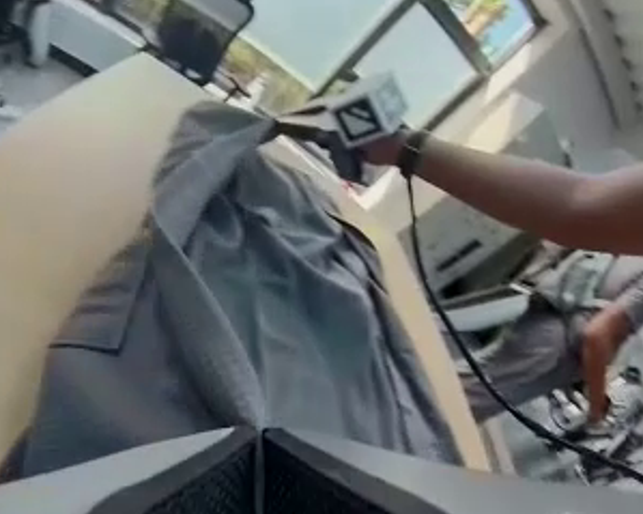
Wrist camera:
- Now find how far the surface at (431, 67) is from the surface at (153, 46). Give it in metres. Roughly is fine.
= 2.1
- Can you measure the surface at (244, 44) to the surface at (446, 293)? Give it in metres. Roughly is fine.
= 2.9
- What's the camera's distance to the surface at (278, 196)? Give it in metres. Roughly is fine.
= 0.6
- In this image, which is closer: the surface at (476, 282) or the surface at (153, 46)?
= surface at (153, 46)
- The surface at (431, 67) is how far from the camera? Give it in metres. Roughly is fine.
= 2.4
- Find the difference in distance from the camera, the surface at (446, 293) versus the surface at (244, 44). Give it in metres. Roughly is fine.
= 1.2
- Need depth of the surface at (491, 220) from the camera. Give it in metres. Roughly is fine.
= 2.4
- How far off is the surface at (491, 220) from the surface at (476, 282)? Give it in metres. Roughly is fine.
= 0.9
